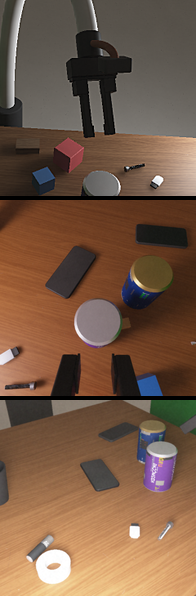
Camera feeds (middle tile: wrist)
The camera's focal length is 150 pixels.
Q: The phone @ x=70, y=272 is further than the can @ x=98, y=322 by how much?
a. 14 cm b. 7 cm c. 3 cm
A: a
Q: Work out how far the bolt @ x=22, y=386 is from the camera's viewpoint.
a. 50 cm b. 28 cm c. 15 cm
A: b
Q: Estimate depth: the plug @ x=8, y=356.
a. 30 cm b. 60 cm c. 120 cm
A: a
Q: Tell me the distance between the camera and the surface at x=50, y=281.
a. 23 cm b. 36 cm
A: b
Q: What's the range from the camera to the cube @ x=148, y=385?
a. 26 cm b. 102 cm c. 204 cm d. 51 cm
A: a
